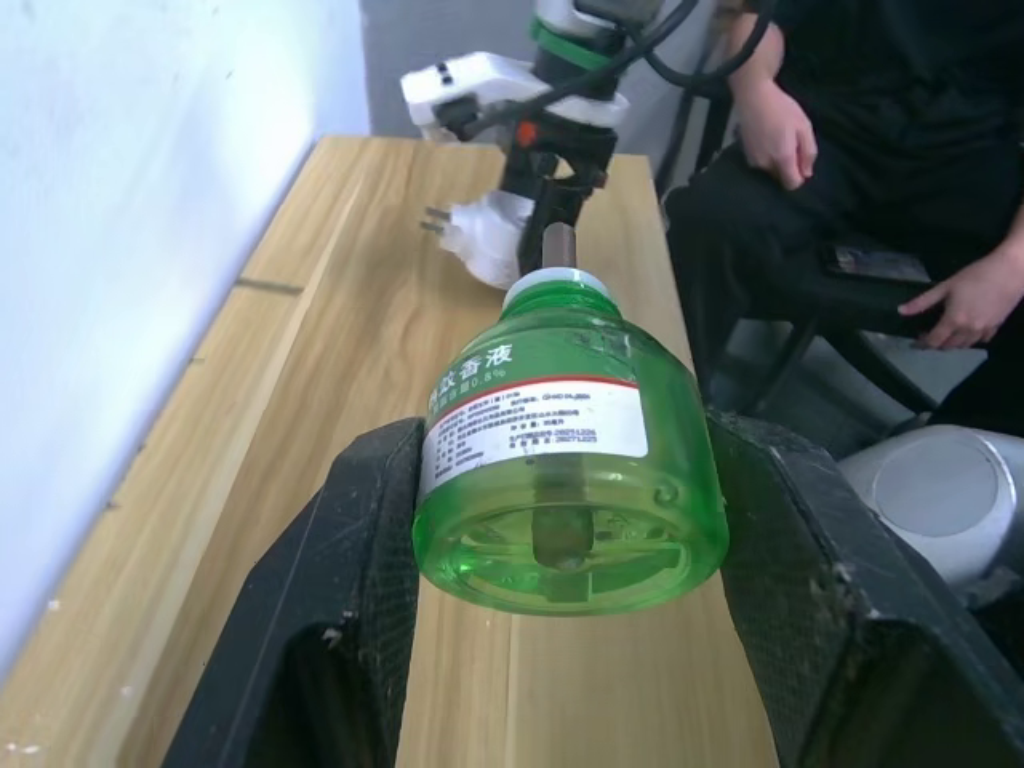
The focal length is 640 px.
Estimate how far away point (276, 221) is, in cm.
46.0
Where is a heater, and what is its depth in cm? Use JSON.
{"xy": [488, 240], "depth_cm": 36.7}
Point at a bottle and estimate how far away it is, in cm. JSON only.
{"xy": [560, 466], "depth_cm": 7.1}
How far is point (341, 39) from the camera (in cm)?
60.3
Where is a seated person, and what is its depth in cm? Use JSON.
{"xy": [898, 162], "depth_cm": 86.9}
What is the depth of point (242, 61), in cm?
40.3
